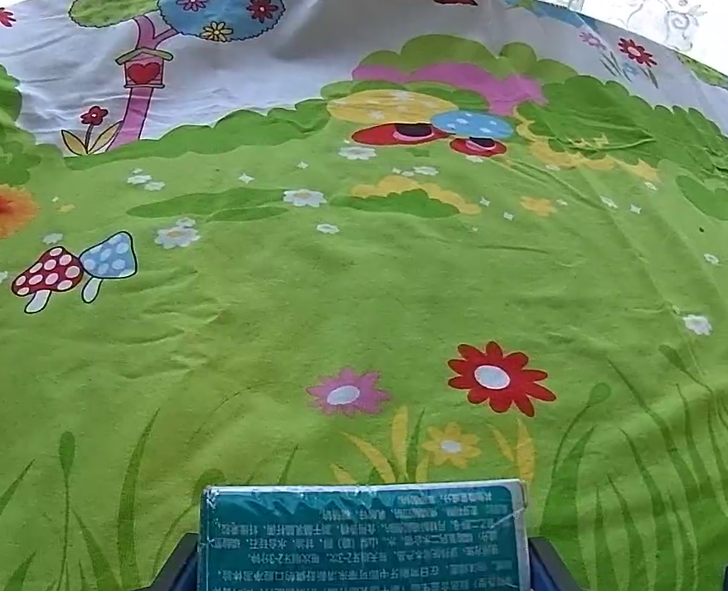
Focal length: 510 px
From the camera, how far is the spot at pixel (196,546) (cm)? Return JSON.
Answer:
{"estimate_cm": 9.4}
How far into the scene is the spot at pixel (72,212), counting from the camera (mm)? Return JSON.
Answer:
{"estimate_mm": 234}
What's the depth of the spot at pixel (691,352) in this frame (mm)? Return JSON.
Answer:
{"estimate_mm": 210}
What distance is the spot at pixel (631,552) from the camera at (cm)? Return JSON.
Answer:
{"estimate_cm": 14.3}
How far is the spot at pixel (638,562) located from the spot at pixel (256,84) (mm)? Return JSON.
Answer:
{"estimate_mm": 355}
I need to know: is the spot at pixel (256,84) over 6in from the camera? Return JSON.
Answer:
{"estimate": true}
